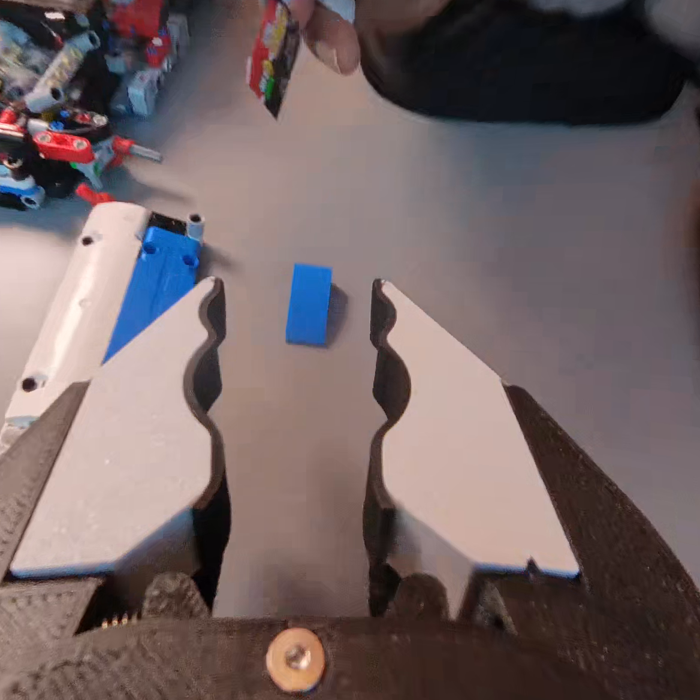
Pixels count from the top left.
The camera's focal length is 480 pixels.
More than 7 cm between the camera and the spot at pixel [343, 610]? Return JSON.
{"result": true}
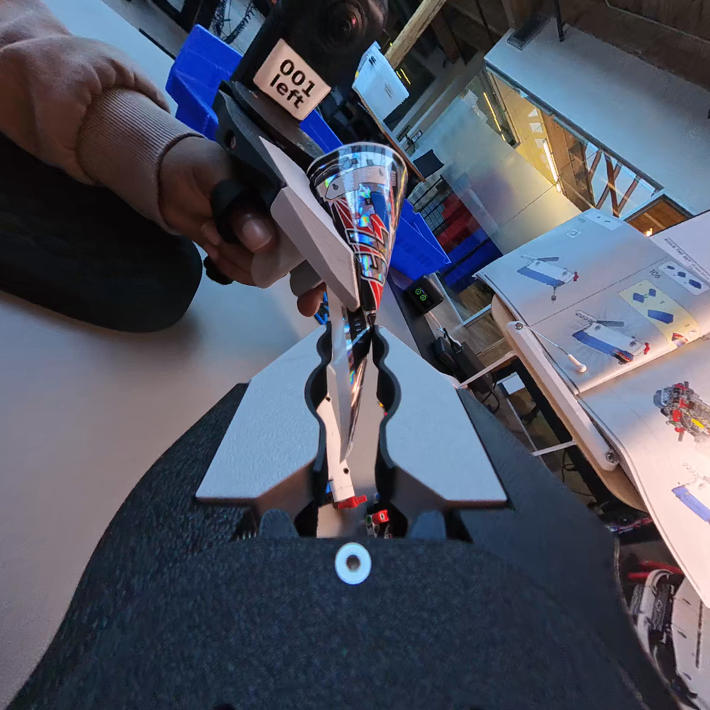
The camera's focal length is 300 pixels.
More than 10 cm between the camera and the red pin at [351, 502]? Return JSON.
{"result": true}
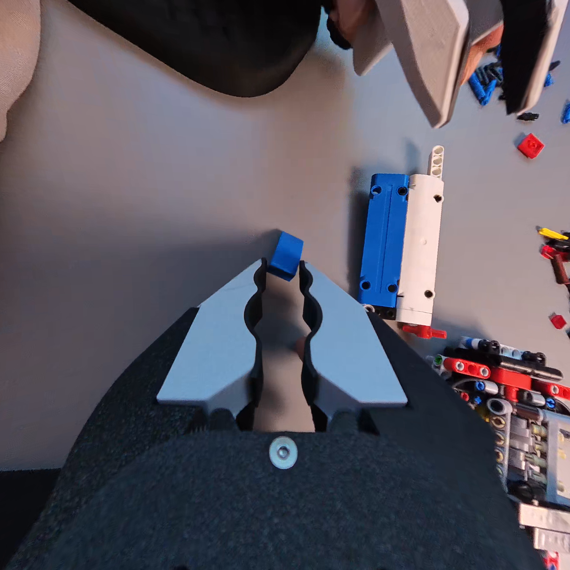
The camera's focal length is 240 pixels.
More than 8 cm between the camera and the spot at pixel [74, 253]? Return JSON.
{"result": true}
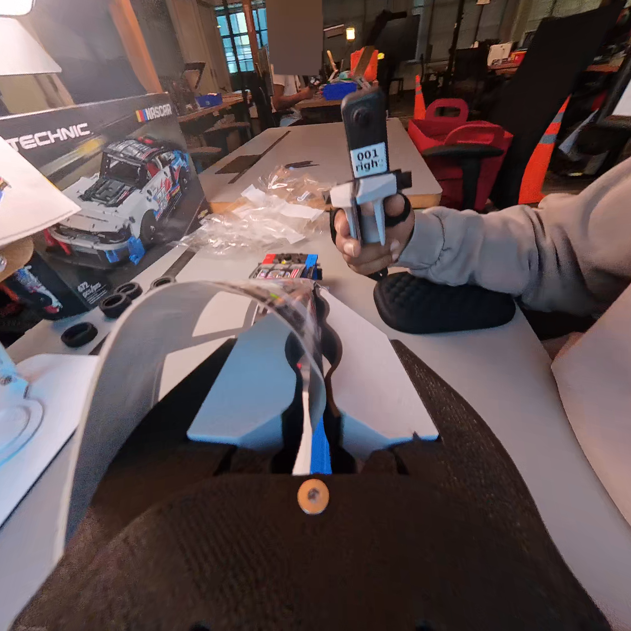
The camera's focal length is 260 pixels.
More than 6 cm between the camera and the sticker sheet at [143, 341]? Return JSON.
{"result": true}
